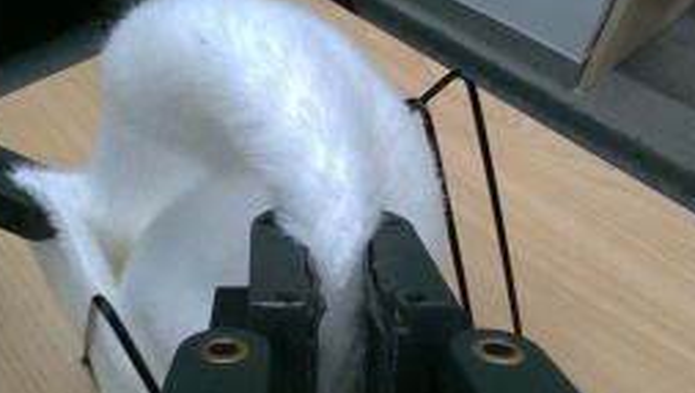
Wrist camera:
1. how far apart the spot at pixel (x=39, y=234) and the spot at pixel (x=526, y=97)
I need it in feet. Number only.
4.7
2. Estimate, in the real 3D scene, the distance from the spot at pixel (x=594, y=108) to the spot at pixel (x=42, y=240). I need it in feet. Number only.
4.7
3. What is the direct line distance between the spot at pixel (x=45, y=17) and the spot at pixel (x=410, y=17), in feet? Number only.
3.2
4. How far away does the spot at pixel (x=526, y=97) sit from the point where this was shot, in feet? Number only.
5.0
